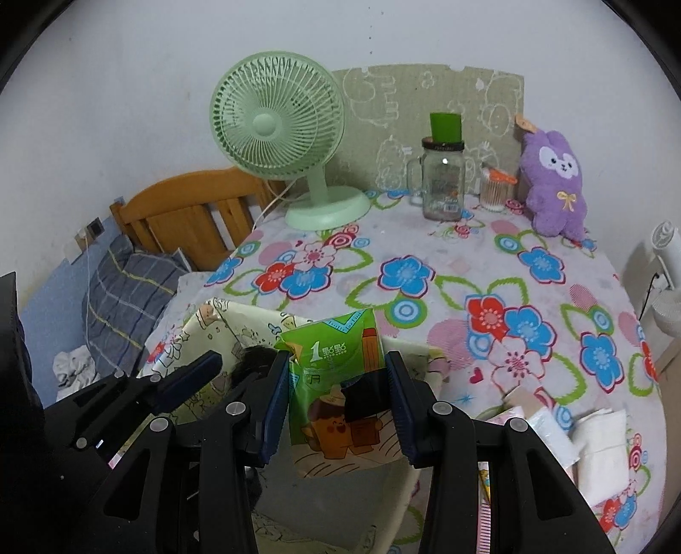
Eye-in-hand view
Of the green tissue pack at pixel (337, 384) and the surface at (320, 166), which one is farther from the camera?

Looks like the surface at (320, 166).

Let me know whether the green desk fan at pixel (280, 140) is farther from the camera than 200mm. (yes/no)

Yes.

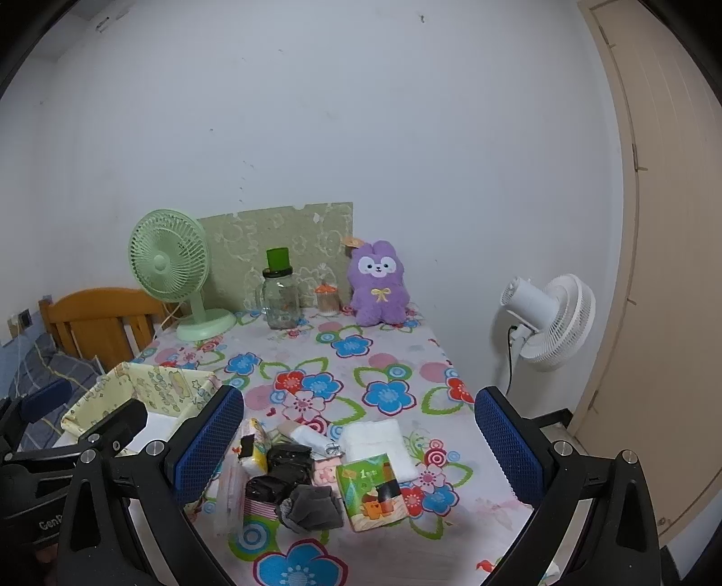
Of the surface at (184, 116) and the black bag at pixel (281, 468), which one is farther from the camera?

Looks like the surface at (184, 116).

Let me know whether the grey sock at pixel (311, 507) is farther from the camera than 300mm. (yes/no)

No.

